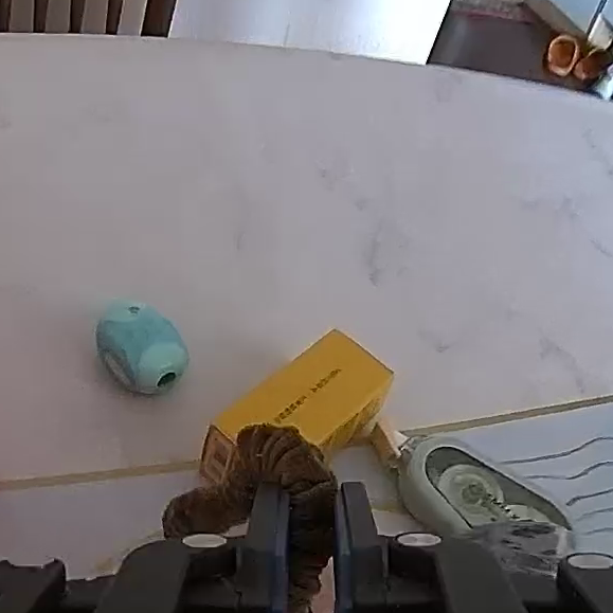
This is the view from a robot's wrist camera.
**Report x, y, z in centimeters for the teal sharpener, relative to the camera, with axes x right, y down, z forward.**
-6.2, 1.3, 28.8

